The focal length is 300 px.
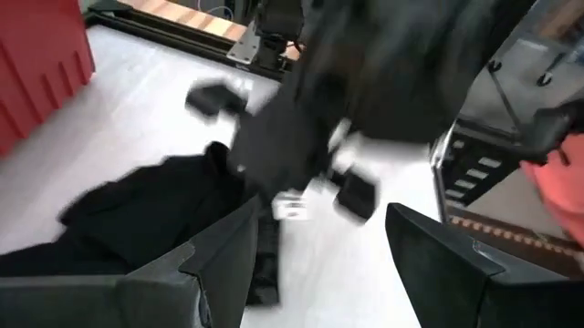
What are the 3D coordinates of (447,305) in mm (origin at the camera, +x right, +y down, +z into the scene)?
(37, 34, 71)

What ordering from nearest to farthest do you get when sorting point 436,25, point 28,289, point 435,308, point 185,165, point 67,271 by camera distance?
point 28,289 < point 435,308 < point 436,25 < point 67,271 < point 185,165

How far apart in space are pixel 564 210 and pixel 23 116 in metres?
2.601

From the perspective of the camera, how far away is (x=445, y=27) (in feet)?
0.489

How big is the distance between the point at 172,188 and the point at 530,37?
179.33 inches

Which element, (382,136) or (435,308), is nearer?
(435,308)

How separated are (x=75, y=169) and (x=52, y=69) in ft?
0.465

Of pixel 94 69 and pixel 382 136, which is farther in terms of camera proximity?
pixel 94 69

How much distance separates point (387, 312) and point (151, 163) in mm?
381

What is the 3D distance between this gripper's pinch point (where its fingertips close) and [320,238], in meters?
0.321

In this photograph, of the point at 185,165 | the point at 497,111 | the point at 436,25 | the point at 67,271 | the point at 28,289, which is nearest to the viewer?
the point at 28,289

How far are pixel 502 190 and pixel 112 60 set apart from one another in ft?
7.519

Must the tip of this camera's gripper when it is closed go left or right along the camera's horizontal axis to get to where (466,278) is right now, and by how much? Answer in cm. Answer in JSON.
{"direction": "right", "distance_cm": 2.7}

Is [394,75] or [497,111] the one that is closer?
[394,75]

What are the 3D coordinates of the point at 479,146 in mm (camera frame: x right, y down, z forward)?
(404, -46, 640)

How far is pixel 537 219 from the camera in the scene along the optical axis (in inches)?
74.02

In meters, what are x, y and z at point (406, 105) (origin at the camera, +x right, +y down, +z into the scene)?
(0.062, -0.034, 0.164)

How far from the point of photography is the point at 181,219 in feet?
1.217

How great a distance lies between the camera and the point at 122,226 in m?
0.345

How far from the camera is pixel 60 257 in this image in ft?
1.025

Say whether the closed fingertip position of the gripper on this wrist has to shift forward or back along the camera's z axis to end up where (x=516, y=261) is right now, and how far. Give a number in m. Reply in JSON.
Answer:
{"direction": "back", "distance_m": 0.046}

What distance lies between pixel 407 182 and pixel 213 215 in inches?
13.34

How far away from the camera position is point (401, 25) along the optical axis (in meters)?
0.149

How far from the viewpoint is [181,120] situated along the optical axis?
49.2 cm

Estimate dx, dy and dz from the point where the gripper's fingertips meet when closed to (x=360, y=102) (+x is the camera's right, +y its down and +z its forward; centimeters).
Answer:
(2.6, -5.4, 4.9)

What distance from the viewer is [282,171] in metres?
0.205

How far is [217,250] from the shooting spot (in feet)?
0.229
